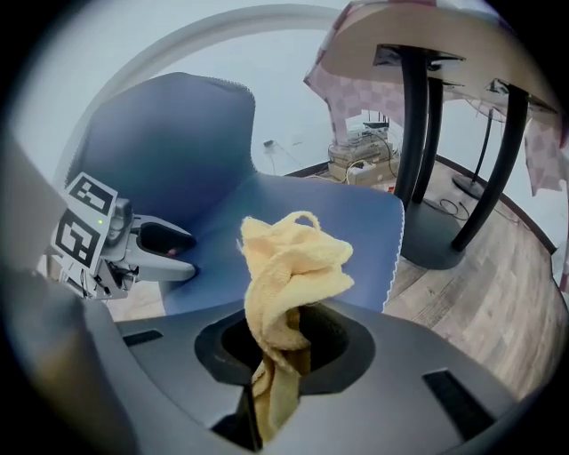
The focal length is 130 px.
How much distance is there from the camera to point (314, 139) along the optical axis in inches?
42.35

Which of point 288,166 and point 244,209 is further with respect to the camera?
point 288,166

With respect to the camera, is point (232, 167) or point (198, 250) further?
point (232, 167)

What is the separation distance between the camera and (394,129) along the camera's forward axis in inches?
34.50

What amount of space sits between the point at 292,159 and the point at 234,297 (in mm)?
1214

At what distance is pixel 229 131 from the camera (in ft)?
0.91

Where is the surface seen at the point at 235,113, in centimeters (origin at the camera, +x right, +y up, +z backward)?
(-12.8, 28.0, -25.8)

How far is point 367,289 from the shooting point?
0.361 feet

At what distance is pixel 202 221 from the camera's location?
27.9 centimetres

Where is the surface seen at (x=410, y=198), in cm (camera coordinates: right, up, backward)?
(49.7, 11.7, -42.6)

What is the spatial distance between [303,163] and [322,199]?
1.10 meters

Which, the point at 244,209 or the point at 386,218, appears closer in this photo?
the point at 386,218

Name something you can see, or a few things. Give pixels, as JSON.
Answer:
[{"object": "cloth", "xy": [293, 267]}, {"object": "table", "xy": [427, 35]}, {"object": "chair", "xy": [169, 124]}]

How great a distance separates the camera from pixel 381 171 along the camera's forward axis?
0.93m

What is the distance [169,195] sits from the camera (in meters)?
0.25

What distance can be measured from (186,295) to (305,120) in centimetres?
132.0

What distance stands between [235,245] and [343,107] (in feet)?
2.52

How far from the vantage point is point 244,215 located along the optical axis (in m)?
0.25
